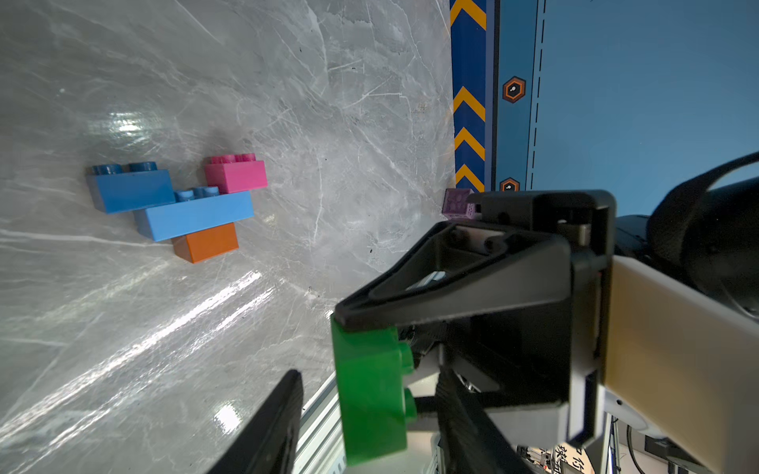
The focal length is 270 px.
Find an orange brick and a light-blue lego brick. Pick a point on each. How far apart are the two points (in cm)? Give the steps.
Orange brick: pixel (199, 245), depth ≈ 17.6 cm
Light-blue lego brick: pixel (170, 221), depth ≈ 16.2 cm
Difference in the image plane ≈ 1.7 cm
Depth difference = 17.6 − 16.2 = 1.4 cm
Straight-line distance = √(difference in the image plane² + depth difference²) = √(1.7² + 1.4²) = 2.2 cm
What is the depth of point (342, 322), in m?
0.09
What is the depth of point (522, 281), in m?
0.09
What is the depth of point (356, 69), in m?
0.32
